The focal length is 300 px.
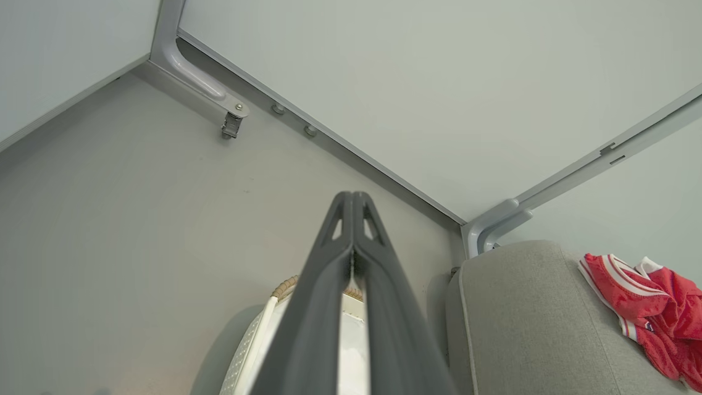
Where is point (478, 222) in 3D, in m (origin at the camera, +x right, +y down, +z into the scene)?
(0.386, 0.074, 0.916)

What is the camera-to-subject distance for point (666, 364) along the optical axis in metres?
0.448

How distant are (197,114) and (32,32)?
1.176 ft

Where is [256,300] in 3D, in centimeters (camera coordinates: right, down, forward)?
(-16.0, 17.6, 51.4)

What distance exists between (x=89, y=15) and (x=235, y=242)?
1.278ft

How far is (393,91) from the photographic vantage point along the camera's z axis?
0.677 meters

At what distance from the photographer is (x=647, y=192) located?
2.564ft

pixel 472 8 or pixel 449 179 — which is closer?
pixel 472 8

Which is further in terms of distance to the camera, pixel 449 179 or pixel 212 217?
pixel 449 179

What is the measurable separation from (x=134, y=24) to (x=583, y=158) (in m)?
0.982

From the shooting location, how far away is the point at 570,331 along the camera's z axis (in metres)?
0.482

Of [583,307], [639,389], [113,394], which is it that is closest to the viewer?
[113,394]

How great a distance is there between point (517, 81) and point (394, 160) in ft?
1.089

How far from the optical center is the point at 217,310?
0.470 meters

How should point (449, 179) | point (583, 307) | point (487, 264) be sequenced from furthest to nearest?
point (449, 179) → point (487, 264) → point (583, 307)

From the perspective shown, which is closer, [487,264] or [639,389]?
[639,389]

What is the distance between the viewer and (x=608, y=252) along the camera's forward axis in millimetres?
953

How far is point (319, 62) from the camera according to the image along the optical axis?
25.55 inches

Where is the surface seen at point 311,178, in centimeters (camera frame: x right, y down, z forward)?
(-9.8, -4.8, 74.9)

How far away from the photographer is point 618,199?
809 millimetres

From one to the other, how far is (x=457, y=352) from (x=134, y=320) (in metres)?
0.579

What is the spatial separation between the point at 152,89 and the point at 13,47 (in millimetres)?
346

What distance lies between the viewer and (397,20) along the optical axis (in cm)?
57.5
